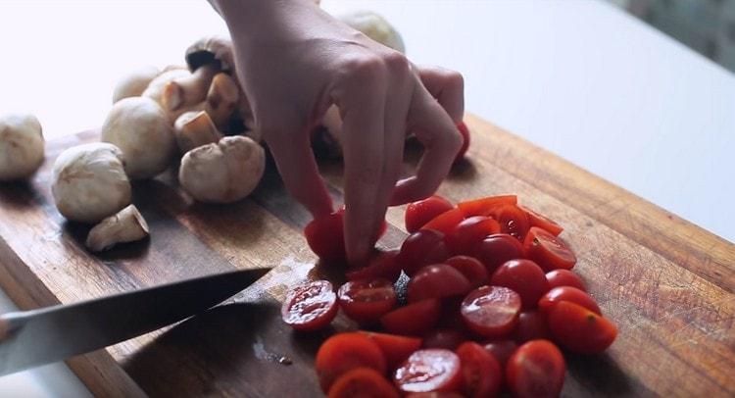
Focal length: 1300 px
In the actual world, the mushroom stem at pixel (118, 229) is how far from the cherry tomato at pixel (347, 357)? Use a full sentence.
Measured point to point, the mushroom stem at pixel (118, 229) and the cherry tomato at pixel (347, 357) are 14 cm apart.
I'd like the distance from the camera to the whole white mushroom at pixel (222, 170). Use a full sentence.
The whole white mushroom at pixel (222, 170) has a depth from the camera of 61 cm.
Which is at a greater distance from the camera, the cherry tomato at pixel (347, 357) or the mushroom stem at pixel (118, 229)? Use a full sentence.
Depth comparison of the cherry tomato at pixel (347, 357) and the mushroom stem at pixel (118, 229): the farther is the mushroom stem.
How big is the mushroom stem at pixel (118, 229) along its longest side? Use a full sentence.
The span of the mushroom stem at pixel (118, 229) along its longest direction is 3 cm.
